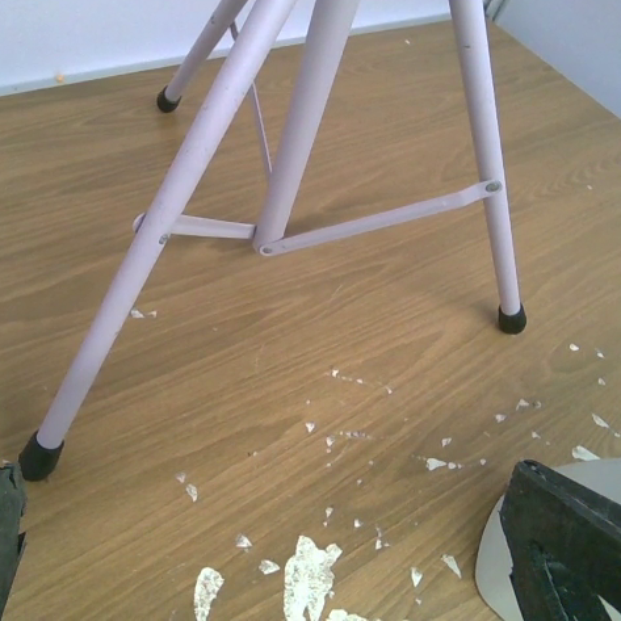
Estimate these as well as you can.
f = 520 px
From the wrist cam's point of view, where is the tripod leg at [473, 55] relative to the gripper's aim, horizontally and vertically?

9.8 cm to the right and 7.7 cm up

